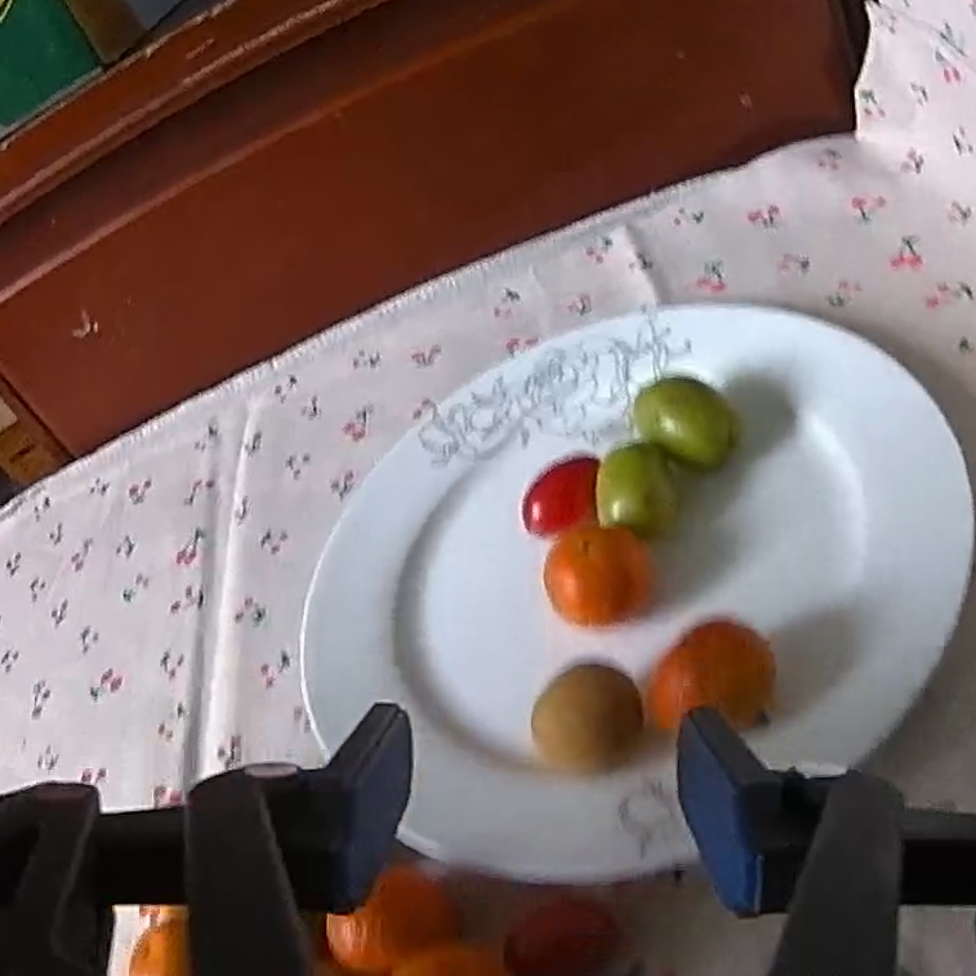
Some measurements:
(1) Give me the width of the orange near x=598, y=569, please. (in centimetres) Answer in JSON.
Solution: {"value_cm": 3.0}
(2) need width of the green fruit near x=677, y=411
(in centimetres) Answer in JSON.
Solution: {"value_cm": 3.3}
